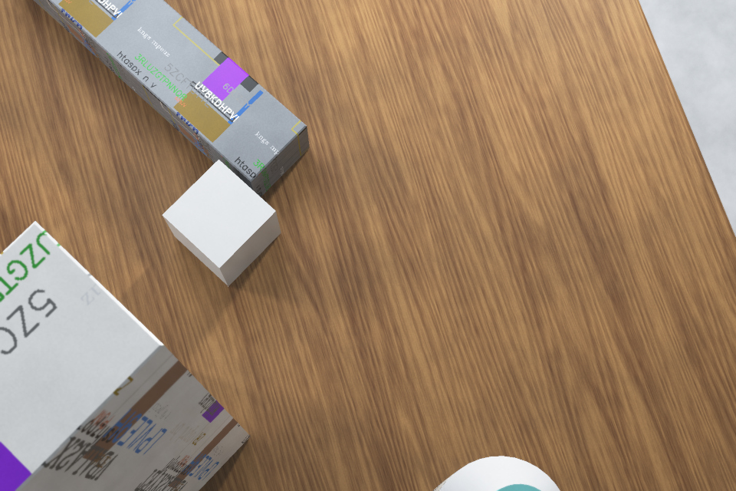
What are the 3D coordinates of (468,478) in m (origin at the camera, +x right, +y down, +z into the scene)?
(0.043, 0.098, 0.476)

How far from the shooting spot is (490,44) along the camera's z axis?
68.2cm

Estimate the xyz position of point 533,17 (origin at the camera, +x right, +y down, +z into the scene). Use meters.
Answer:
(0.101, -0.139, 0.687)

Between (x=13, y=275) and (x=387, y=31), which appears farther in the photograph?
(x=387, y=31)

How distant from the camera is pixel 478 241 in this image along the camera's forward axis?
2.132 ft

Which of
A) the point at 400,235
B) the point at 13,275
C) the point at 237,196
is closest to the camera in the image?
the point at 13,275

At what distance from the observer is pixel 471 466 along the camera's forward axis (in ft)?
1.590

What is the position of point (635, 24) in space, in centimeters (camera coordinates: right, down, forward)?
(16.4, -13.5, 68.7)

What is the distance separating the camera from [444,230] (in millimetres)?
651

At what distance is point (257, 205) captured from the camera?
60.9 centimetres

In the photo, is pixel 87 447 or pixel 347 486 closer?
pixel 87 447

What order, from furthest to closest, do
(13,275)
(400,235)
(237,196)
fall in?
(400,235) > (237,196) > (13,275)

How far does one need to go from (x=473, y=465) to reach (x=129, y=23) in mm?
327

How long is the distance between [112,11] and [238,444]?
0.841ft

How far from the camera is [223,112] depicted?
629 mm

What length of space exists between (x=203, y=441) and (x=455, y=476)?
117 millimetres

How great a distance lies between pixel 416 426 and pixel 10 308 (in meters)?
0.320

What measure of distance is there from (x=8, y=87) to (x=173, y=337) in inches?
7.28

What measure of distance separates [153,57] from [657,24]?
89.7cm

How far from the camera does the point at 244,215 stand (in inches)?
23.91

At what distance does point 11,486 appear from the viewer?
32.9 cm

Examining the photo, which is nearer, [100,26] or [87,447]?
[87,447]

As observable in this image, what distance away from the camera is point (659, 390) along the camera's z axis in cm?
62.8
